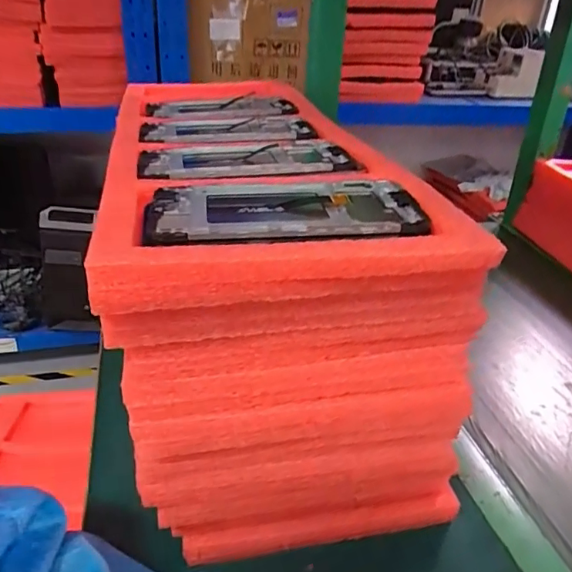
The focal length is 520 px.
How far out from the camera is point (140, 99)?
65.1cm

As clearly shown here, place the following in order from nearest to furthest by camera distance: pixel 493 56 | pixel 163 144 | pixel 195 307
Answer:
pixel 195 307, pixel 163 144, pixel 493 56

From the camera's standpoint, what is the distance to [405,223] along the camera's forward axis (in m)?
0.287

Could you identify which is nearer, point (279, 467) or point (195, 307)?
point (195, 307)

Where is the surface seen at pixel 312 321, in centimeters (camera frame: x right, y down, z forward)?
(1.4, 1.9, 27.8)

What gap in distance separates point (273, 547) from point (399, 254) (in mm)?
246

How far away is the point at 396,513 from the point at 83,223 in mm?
1341

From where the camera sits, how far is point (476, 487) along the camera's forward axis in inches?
17.33

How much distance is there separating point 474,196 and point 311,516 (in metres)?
1.897

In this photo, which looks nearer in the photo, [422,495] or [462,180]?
[422,495]

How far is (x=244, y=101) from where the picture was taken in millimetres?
571

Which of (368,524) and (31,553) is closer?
(31,553)

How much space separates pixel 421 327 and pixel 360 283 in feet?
0.207

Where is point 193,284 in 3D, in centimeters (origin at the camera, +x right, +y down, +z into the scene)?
(-4.4, -0.1, 24.4)

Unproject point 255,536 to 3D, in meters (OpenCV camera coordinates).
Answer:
(-0.022, 0.178, 0.366)

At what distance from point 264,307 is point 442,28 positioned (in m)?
1.955

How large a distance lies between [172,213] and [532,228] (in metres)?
0.829

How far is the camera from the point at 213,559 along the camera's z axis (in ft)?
1.200

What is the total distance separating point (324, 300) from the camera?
0.877 feet

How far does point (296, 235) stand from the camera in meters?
0.277

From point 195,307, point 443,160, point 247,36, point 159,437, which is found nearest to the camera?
point 195,307

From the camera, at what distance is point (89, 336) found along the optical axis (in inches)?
65.98

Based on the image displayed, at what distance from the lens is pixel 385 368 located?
1.021ft
